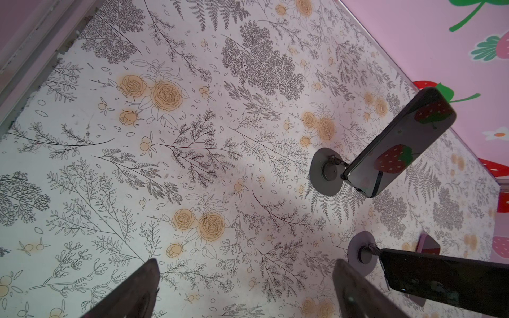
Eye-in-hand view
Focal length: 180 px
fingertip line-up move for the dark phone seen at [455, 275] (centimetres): right: 28 / down: 14
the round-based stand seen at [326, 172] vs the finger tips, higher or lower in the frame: higher
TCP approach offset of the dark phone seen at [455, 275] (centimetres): 9
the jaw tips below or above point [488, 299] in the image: above
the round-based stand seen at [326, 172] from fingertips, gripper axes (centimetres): right: 14 / down: 7 / forward: 22
